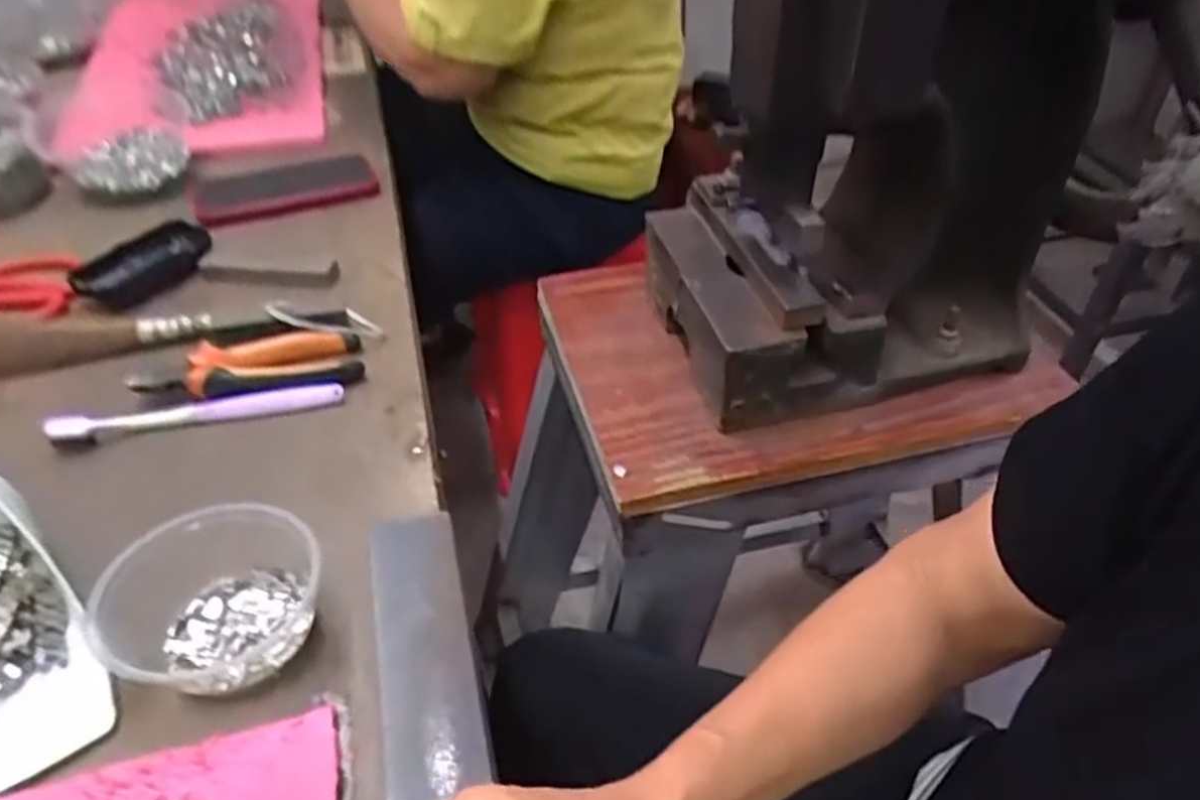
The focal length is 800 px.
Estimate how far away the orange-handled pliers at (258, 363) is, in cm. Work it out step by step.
Opposite edges: (127, 380), (361, 348)
Physical size parallel to the image plane ≈ 17.4 cm
Size in pixels = √((361 - 127)² + (380 - 348)²) = 236 px
Distance from the camera = focal length · physical size / size in pixels = 800 · 17.4 / 236 = 59.0 cm
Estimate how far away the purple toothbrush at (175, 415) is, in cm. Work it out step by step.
Opposite edges: (42, 432), (345, 394)
Physical size parallel to the image plane ≈ 21.3 cm
Size in pixels = √((345 - 42)² + (432 - 394)²) = 305 px
Distance from the camera = focal length · physical size / size in pixels = 800 · 21.3 / 305 = 55.9 cm
